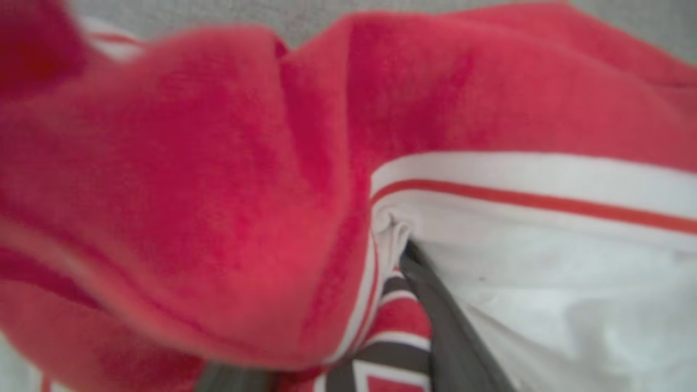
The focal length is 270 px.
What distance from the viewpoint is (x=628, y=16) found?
11.4 cm

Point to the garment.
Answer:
(218, 164)
